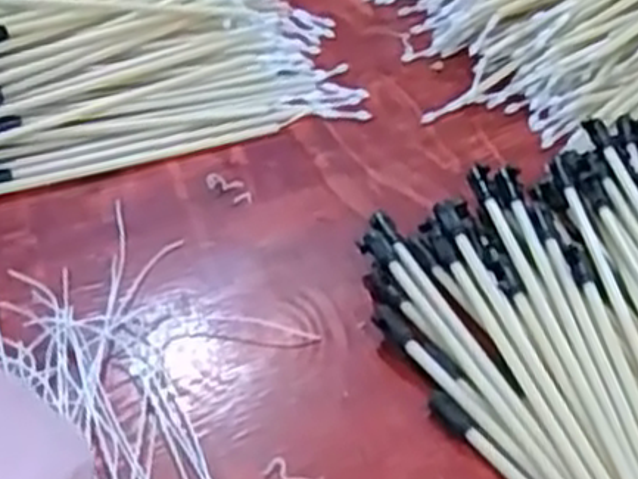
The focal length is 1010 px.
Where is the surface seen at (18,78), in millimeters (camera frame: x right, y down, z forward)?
(-174, -94, 599)

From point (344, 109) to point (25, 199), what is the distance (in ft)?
0.639

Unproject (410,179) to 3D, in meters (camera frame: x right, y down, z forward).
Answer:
(0.054, -0.036, 0.590)

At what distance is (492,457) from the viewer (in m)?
0.442

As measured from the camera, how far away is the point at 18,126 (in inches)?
23.11

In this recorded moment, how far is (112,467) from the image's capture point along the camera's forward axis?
1.483ft

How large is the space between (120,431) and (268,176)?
180 mm

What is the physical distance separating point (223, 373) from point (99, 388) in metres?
0.055

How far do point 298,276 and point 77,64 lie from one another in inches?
7.96

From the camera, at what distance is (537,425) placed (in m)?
0.445

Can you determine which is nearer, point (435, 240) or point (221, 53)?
point (435, 240)

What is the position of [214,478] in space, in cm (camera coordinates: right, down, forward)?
(-4.3, 9.8, 43.5)

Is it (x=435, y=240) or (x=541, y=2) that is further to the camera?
(x=541, y=2)

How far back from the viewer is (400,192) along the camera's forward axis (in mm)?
579

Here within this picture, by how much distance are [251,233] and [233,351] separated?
0.083m

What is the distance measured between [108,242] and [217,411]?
130mm

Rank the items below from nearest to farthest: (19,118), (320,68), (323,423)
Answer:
1. (323,423)
2. (19,118)
3. (320,68)

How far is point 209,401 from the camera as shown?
1.516 feet

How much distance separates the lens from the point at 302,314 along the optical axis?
0.507 metres

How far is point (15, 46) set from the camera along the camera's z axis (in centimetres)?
60.1

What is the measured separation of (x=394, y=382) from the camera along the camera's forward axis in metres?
0.475

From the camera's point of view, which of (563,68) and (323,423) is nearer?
(323,423)

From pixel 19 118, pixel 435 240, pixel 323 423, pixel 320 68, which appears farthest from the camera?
pixel 320 68
